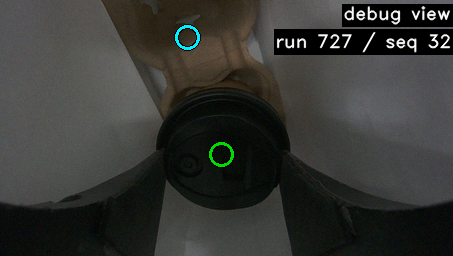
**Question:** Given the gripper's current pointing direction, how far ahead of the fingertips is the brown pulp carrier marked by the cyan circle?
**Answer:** 8.5 cm

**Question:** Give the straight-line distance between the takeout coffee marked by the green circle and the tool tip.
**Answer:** 1.2 cm

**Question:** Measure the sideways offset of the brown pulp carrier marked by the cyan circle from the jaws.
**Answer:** left: 2.8 cm

